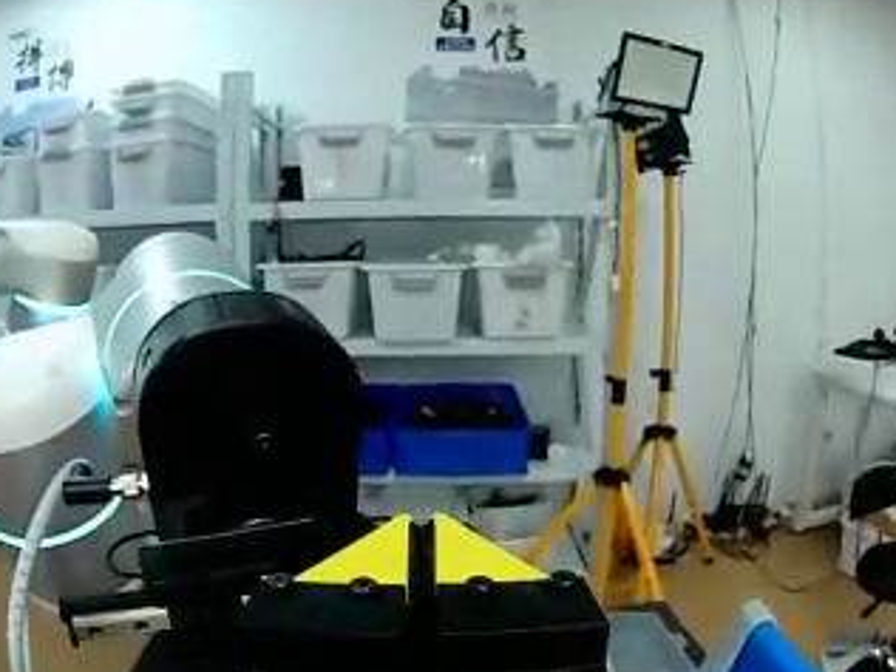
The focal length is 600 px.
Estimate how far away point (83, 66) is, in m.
2.230
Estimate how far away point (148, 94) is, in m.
1.721
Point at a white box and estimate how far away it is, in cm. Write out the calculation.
Location: (418, 296)
Opposite edges: (372, 303), (457, 303)
Size in the image = 457 - 372 = 85 px
Real size ≈ 24.5 cm
Distance from the camera = focal length * real size / size in the image = 600 * 24.5 / 85 = 172.9 cm
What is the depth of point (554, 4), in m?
2.230
